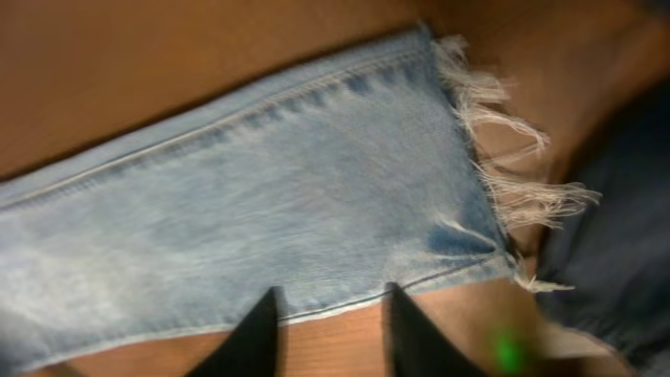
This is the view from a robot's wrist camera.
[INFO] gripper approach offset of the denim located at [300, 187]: 8.6 centimetres
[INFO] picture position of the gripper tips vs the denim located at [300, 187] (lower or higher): lower
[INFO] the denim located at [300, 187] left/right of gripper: left
